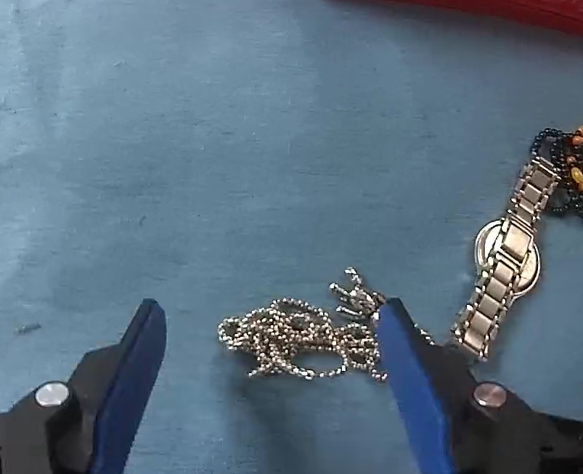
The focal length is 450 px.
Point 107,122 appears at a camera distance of 15 centimeters.
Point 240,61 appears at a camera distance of 17 centimeters.
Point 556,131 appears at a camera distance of 19 centimeters.
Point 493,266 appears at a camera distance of 16 centimeters.
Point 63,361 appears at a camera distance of 13 centimeters.
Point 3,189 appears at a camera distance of 14 centimeters.
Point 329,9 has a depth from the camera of 19 centimeters.
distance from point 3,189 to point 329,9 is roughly 16 centimeters
